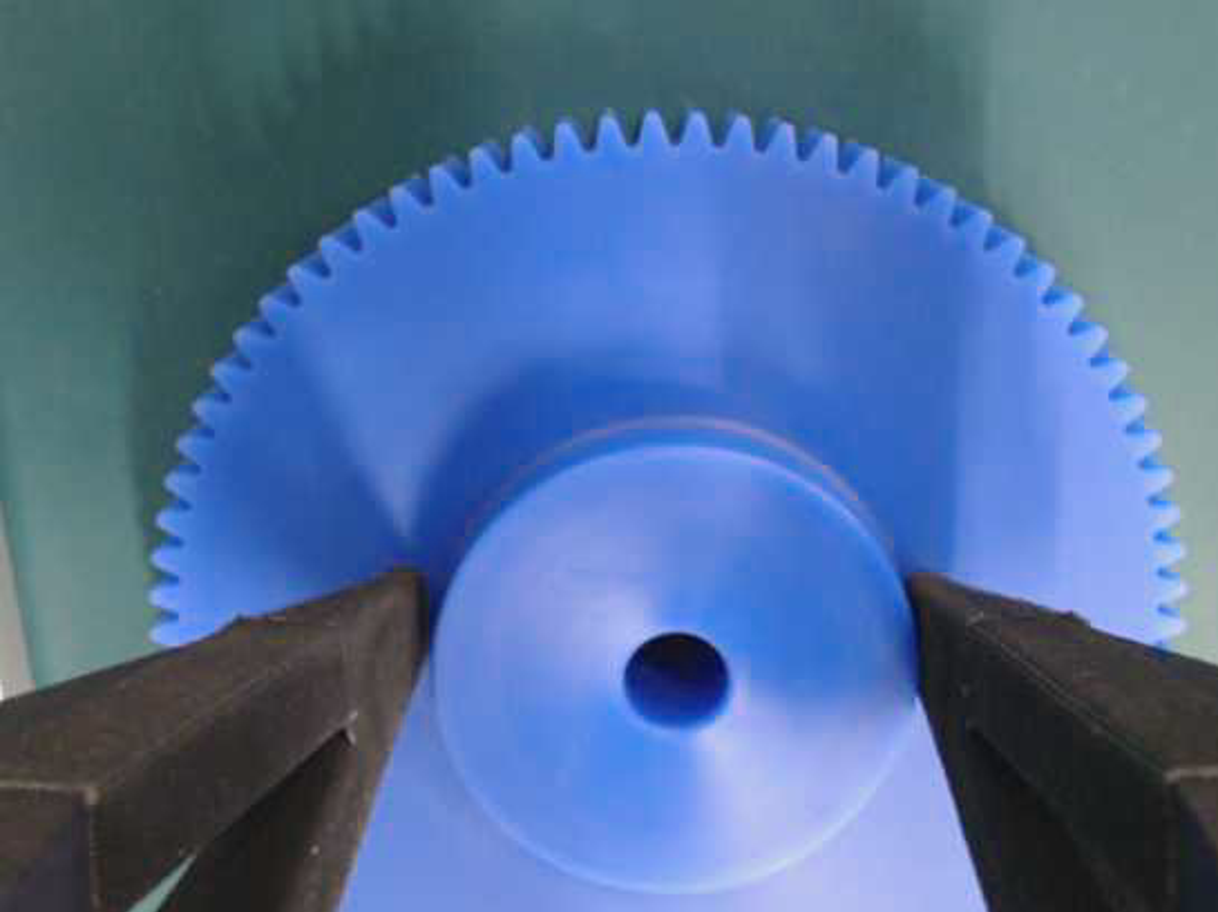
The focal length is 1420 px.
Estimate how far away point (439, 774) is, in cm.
17.0
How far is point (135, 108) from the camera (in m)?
0.165
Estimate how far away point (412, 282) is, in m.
0.156
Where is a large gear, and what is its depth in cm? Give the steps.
Location: (673, 649)
Edge pixels: (158, 569), (1177, 553)
Size in pixels = sqrt((1177 - 158)**2 + (569 - 553)**2) = 1019 px
Actual size ~ 12.1 cm
Depth = focal length * actual size / size in pixels = 1420 * 12.1 / 1019 = 16.9 cm
